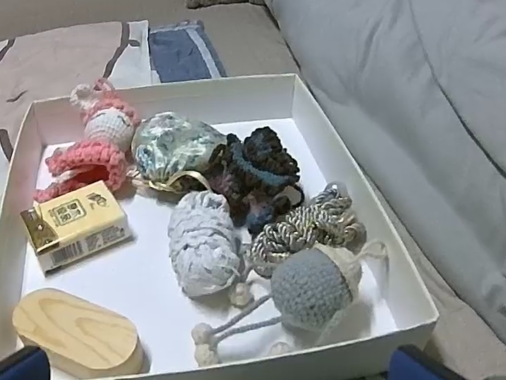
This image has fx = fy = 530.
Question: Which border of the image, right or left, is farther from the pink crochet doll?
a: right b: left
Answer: a

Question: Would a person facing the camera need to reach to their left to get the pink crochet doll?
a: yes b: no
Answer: b

